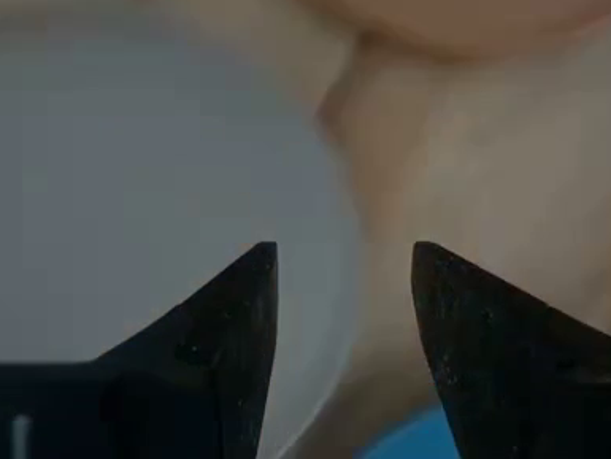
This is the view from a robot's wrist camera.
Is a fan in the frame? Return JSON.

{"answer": false}

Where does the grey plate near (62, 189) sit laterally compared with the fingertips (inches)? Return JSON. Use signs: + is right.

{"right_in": -3.8}

